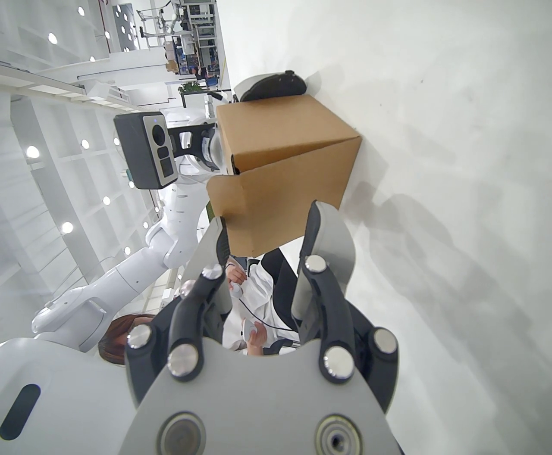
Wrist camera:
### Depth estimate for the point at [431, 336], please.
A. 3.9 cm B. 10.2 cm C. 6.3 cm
B.

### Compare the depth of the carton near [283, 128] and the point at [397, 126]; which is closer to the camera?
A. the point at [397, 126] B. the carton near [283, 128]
A.

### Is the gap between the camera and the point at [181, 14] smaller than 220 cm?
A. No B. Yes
A.

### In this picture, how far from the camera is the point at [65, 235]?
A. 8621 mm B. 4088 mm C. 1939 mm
B.

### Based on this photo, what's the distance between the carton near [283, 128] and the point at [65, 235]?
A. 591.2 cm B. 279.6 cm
A.

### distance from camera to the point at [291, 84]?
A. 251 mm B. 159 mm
B.

